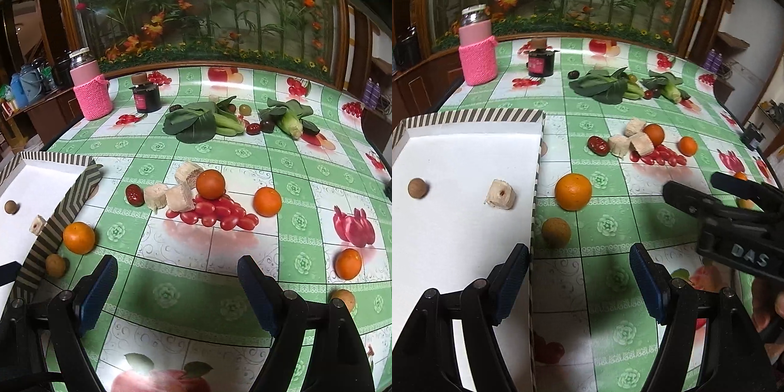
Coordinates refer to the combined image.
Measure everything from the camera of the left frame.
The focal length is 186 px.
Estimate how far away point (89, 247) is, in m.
0.17
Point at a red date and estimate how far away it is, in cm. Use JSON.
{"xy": [133, 195], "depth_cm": 19.9}
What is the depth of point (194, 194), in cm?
21.0
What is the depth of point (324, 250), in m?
0.15
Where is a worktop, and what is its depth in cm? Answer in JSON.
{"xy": [231, 145], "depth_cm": 26.1}
